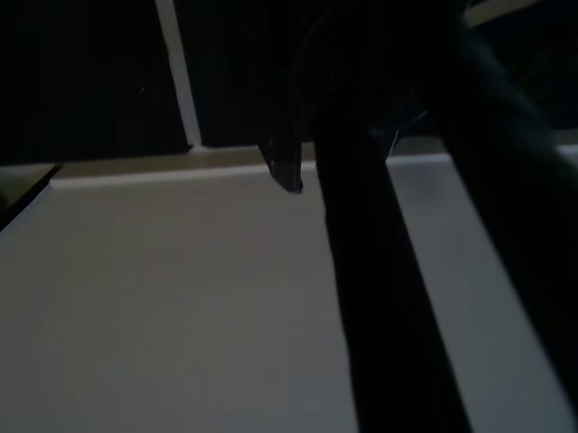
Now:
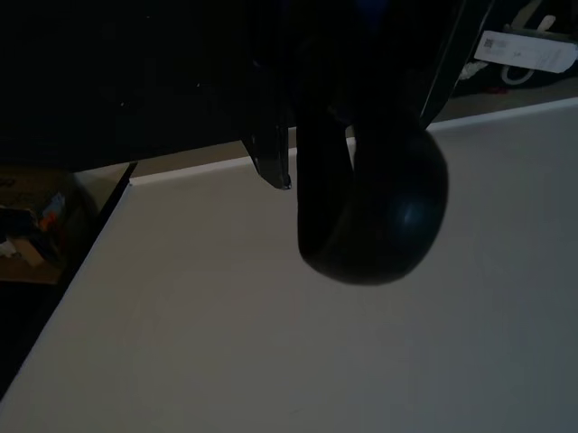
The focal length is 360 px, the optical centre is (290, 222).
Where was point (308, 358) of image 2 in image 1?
[208, 394]
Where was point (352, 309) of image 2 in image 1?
[271, 339]
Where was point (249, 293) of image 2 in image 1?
[153, 312]
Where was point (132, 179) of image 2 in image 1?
[54, 182]
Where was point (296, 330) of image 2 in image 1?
[200, 359]
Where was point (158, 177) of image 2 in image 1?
[83, 182]
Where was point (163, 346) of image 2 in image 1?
[27, 371]
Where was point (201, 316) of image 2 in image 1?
[88, 335]
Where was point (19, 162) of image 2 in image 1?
out of view
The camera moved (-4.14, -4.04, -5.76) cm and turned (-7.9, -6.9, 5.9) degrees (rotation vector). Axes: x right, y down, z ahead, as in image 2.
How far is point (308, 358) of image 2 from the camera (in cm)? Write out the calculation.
Match in image 1: (208, 394)
Lens distortion: small
With the camera's turn undone = (208, 394) rotated by (7.9, 6.9, -5.9) degrees = (270, 339)
Shift in x = 270 - 308 = -38 px
Pixels from centre = 270 - 290 = -20 px
Depth = (focal length * move right - pixels from centre * move ahead) / shift = (360 * (-4.14) - (-20) * (-5.76)) / (-38) = (-1490.4 - 115.2) / (-38) = -1605.6 / (-38) = 42.3 cm
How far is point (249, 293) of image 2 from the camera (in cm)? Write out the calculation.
Match in image 1: (153, 312)
Lens distortion: small
With the camera's turn undone = (153, 312) rotated by (7.9, 6.9, -5.9) degrees = (210, 269)
Shift in x = 210 - 249 = -39 px
Pixels from centre = 210 - 290 = -80 px
Depth = (focal length * move right - pixels from centre * move ahead) / shift = (360 * (-4.14) - (-80) * (-5.76)) / (-39) = (-1490.4 - 460.8) / (-39) = -1951.2 / (-39) = 50.0 cm
